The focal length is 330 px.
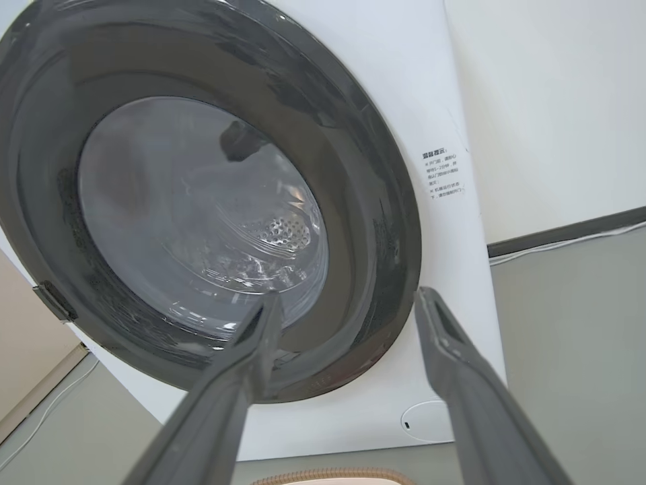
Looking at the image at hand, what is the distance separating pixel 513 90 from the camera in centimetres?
53.3

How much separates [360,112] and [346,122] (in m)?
0.01

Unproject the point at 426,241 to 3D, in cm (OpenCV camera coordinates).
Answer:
(10.4, 0.0, 32.2)

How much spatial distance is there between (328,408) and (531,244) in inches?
20.73

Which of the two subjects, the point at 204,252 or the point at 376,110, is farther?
the point at 204,252

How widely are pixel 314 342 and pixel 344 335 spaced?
0.135ft

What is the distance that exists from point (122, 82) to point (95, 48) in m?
0.03

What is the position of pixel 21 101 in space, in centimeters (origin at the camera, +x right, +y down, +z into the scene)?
(-27.2, -12.8, 29.9)

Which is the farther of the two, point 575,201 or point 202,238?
point 575,201

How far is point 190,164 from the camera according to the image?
370 mm

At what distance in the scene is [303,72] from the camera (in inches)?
9.59

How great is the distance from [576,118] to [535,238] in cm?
24.3

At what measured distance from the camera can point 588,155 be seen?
1.859ft

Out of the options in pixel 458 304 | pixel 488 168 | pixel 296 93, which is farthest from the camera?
pixel 488 168

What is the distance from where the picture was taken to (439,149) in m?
0.28

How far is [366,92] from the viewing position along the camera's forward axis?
257 millimetres

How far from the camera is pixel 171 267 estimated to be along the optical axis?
1.476 feet

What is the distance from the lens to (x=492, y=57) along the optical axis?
51.2 cm

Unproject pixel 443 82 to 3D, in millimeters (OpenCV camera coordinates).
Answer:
(96, -127, 253)

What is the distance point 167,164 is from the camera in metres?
0.37

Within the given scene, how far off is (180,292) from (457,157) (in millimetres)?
388

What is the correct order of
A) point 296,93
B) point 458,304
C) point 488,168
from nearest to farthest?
point 296,93 → point 458,304 → point 488,168

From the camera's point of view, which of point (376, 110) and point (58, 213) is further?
point (58, 213)
